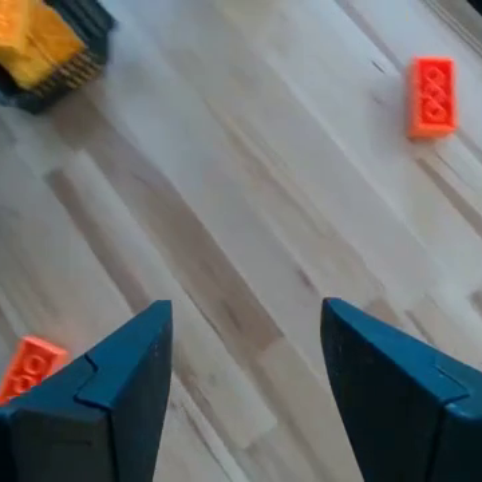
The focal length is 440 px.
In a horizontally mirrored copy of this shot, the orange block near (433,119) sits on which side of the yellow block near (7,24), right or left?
left
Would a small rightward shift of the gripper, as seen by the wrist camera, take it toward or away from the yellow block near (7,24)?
away from
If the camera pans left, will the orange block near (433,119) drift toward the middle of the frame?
no
